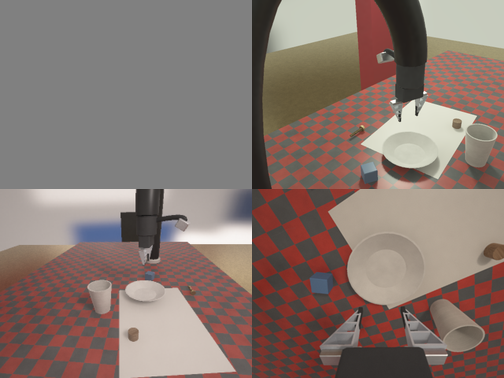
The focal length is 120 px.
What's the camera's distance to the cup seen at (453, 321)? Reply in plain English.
Looks like 222 millimetres.
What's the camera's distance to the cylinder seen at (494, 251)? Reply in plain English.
Looks like 218 millimetres.
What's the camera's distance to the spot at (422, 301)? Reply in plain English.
Looks like 296 millimetres.
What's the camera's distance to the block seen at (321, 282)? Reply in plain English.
Looks like 236 millimetres.
